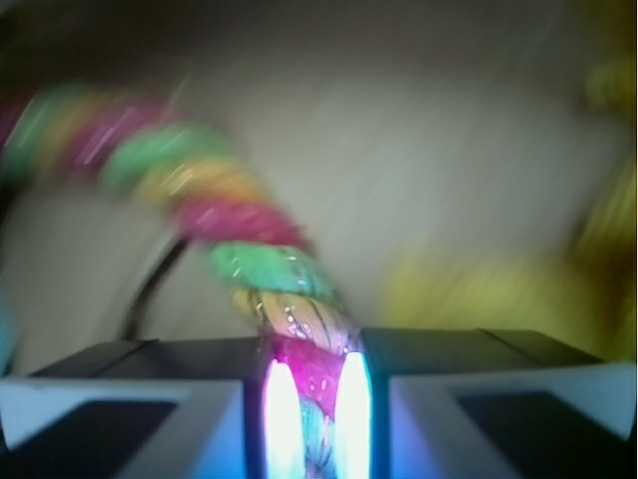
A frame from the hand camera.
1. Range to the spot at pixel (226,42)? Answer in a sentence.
It's roughly 0.073 meters from the lens.
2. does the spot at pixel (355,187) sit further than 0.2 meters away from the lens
Nope.
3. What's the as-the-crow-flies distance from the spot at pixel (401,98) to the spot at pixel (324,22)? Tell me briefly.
Around 0.025 meters, point to point.
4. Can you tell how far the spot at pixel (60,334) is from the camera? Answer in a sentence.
It's about 0.074 meters away.
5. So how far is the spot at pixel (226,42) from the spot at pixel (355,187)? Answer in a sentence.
They're about 0.045 meters apart.
